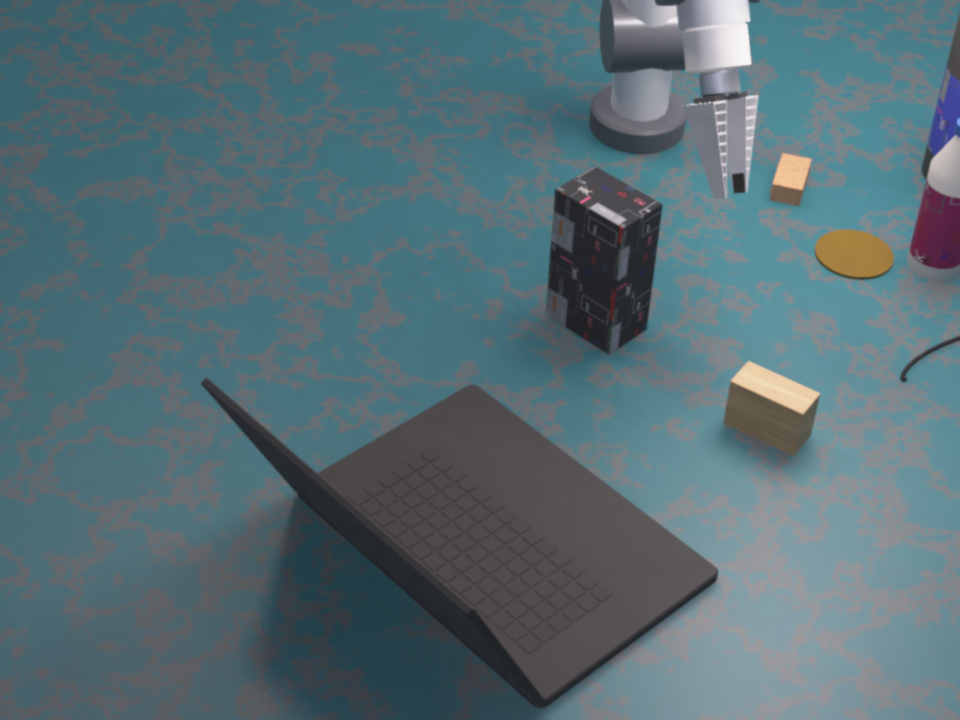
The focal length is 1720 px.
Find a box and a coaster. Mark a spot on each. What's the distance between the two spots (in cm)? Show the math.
Box: at (602, 259), depth ≈ 184.3 cm
Coaster: at (854, 254), depth ≈ 206.1 cm
Offset across the image ≈ 31.9 cm
Depth offset = 206.1 - 184.3 = 21.8 cm
Total distance = sqrt(offset across the image^2 + depth offset^2) = sqrt(31.9^2 + 21.8^2) = 38.6 cm
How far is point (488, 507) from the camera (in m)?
1.712
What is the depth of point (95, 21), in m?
2.416
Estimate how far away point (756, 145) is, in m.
2.237
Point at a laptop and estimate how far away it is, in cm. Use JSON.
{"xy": [499, 538], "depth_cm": 168.1}
